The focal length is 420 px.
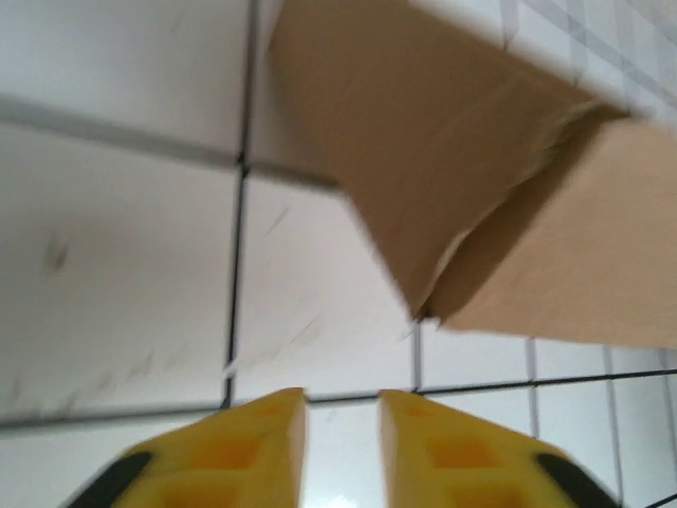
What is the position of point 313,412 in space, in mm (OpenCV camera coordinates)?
(-10, 67, 180)

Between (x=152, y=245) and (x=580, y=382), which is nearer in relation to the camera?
(x=152, y=245)

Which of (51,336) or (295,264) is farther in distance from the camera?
(295,264)

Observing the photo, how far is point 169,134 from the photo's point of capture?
165 millimetres

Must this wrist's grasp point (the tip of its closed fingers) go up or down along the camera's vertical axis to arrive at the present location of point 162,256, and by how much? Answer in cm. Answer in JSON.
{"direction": "up", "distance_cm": 3.4}

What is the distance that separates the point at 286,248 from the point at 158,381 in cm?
7.3

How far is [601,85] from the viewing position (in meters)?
0.384

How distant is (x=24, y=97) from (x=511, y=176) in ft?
0.514

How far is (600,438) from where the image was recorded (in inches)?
11.69

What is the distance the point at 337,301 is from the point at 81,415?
0.353 feet

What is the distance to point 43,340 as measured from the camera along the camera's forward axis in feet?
0.435

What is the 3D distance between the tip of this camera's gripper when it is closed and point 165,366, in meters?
0.086

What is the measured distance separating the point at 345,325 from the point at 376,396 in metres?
0.038

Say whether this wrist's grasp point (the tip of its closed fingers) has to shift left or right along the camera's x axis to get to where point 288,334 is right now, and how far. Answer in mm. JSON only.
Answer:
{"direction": "left", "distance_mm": 22}

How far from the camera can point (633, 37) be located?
0.443 m

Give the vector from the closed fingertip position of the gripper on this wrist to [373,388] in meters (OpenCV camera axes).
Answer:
(0.016, 0.029, 0.105)

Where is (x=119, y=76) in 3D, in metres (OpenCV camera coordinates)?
(-0.083, -0.068, 0.158)

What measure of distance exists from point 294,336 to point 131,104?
11.3 centimetres

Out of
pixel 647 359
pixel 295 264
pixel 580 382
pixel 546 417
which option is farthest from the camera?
pixel 647 359

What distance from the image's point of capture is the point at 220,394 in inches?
6.30

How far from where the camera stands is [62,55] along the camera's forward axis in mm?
149

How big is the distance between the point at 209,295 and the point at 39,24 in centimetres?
11.3

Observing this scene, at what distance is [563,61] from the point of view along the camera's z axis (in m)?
0.350

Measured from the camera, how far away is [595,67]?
0.382 meters

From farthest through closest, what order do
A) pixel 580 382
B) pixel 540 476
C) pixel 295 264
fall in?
pixel 580 382
pixel 295 264
pixel 540 476

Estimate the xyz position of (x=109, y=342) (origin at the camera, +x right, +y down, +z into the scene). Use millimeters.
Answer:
(-78, 29, 142)

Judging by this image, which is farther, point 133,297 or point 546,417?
point 546,417
